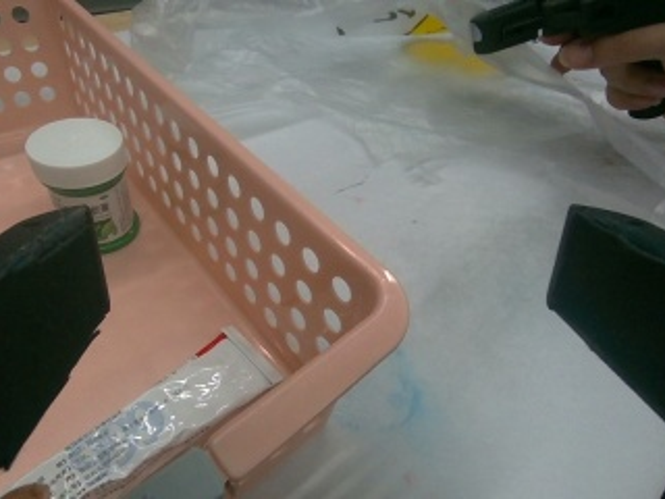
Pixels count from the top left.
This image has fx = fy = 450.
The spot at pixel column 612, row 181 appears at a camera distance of 33.5 centimeters.
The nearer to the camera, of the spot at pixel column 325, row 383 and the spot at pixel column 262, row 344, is the spot at pixel column 325, row 383.
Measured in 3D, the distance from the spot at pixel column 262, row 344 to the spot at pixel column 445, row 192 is 16.7 centimeters.
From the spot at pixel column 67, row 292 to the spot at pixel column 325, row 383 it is 5.8 centimeters.
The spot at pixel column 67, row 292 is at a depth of 7.0 centimeters.
